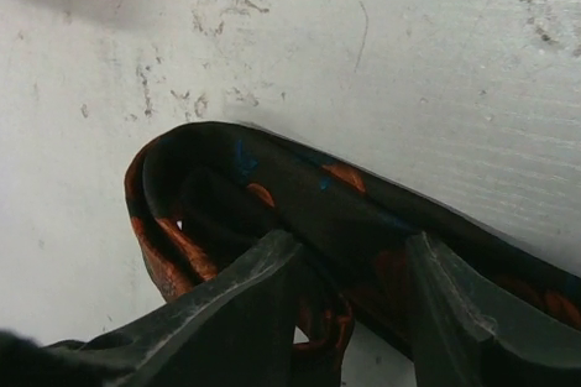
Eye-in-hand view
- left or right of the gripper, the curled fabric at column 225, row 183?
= left
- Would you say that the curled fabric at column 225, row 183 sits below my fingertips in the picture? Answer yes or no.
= no
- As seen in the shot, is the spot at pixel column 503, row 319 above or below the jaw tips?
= below
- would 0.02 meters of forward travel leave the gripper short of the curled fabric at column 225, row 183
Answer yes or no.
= yes
